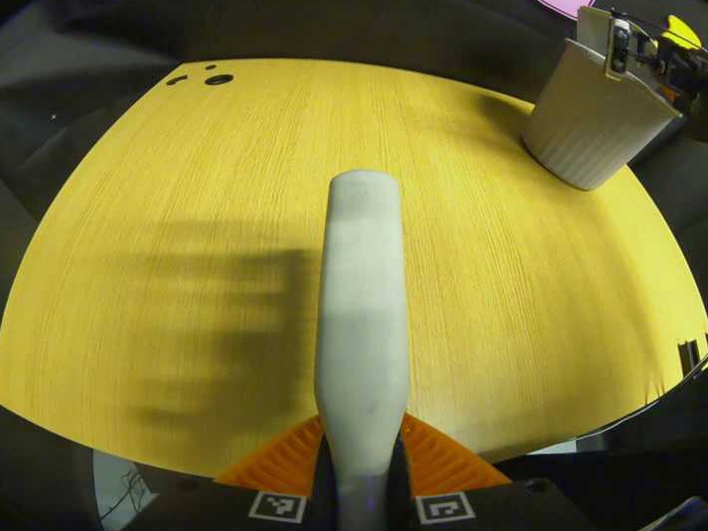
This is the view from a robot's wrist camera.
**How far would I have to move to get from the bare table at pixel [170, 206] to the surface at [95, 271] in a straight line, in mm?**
Around 110 millimeters, point to point.

